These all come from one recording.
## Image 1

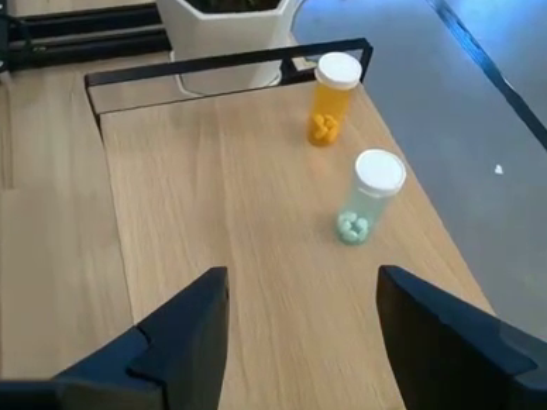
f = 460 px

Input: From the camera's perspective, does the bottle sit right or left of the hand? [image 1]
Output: right
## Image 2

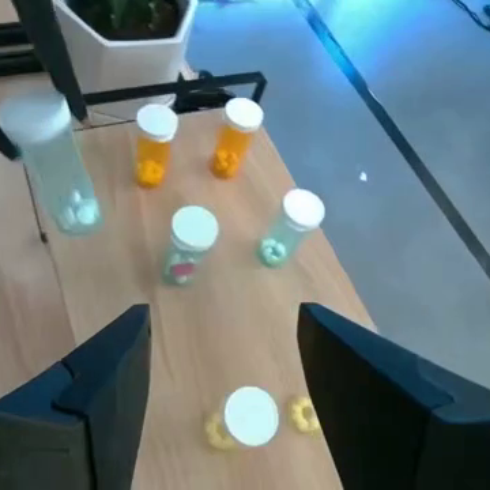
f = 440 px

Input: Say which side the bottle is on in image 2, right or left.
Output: left
